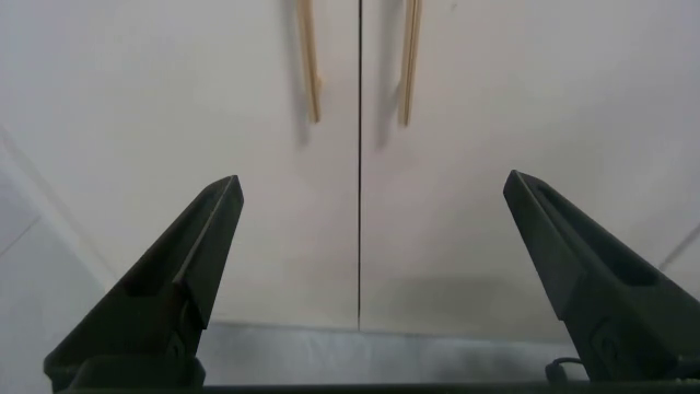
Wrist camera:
How much extra depth does pixel (x=85, y=301) have over pixel (x=107, y=72)? -> Around 0.241 m
what is distance of pixel (x=295, y=213) to the camera -> Around 0.375 m
Estimate the true distance between pixel (x=107, y=72) and pixel (x=295, y=213). -> Around 0.200 m
distance camera pixel (x=418, y=259) -> Around 0.423 m
How much distance separates the camera from pixel (x=136, y=241)? -> Around 0.427 m
